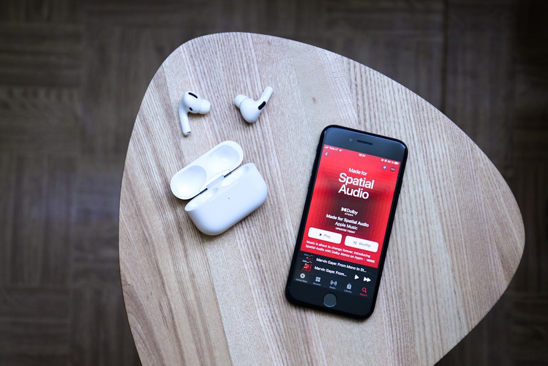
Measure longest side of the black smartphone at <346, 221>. 5.3 inches
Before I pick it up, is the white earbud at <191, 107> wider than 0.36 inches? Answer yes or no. Yes
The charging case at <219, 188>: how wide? 2.4 inches
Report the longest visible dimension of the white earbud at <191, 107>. 1.2 inches
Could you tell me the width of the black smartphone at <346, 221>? 2.6 inches
